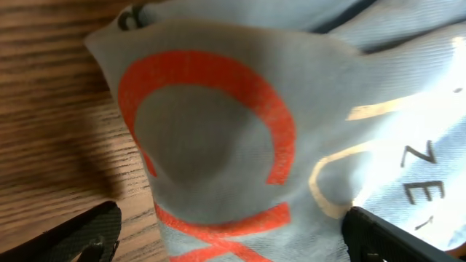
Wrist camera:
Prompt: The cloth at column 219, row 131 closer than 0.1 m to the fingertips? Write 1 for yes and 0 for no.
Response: 1

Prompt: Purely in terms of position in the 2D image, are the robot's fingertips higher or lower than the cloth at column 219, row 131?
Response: lower

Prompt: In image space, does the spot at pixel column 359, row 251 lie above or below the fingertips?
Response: below

